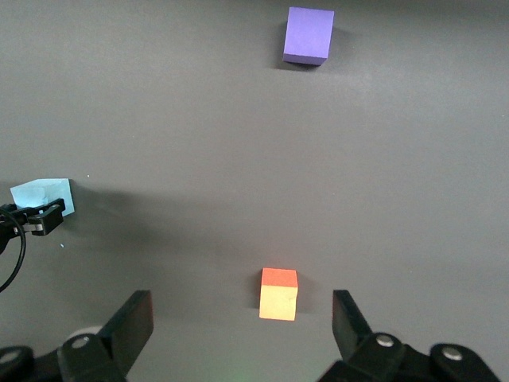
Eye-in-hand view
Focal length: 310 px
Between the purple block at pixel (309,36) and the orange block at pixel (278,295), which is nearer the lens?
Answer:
Between the orange block at pixel (278,295) and the purple block at pixel (309,36), the one more in the foreground is the purple block.
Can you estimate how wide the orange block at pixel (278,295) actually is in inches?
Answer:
The estimated width of the orange block at pixel (278,295) is 2.4 inches.
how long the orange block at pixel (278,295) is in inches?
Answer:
The physical length of the orange block at pixel (278,295) comes to roughly 3.3 inches.
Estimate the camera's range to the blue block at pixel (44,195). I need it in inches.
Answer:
Looking through the camera, the blue block at pixel (44,195) is about 19.4 inches away.
